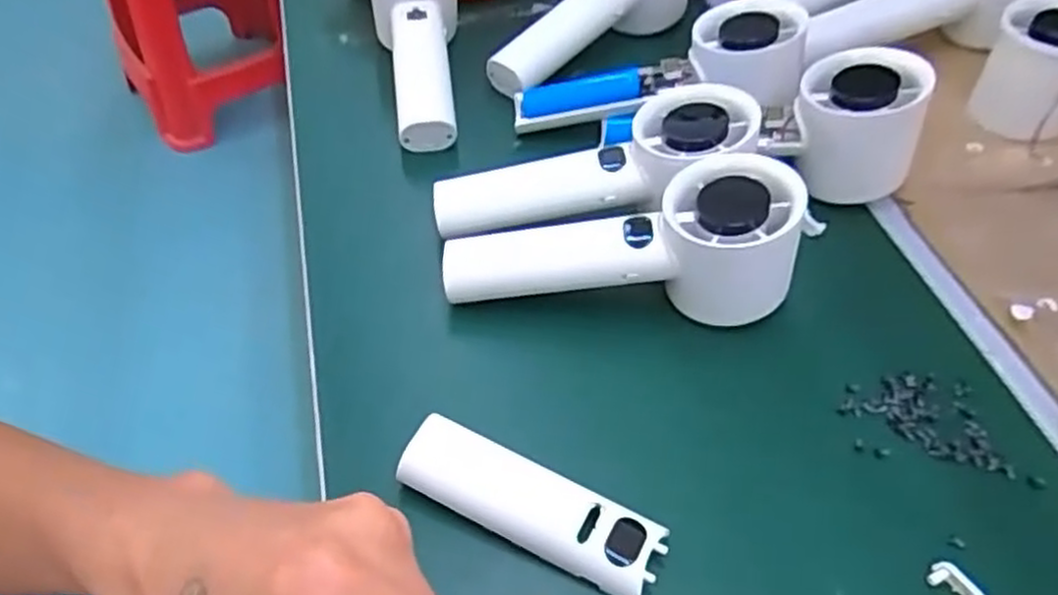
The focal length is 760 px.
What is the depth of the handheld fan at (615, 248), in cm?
35.8
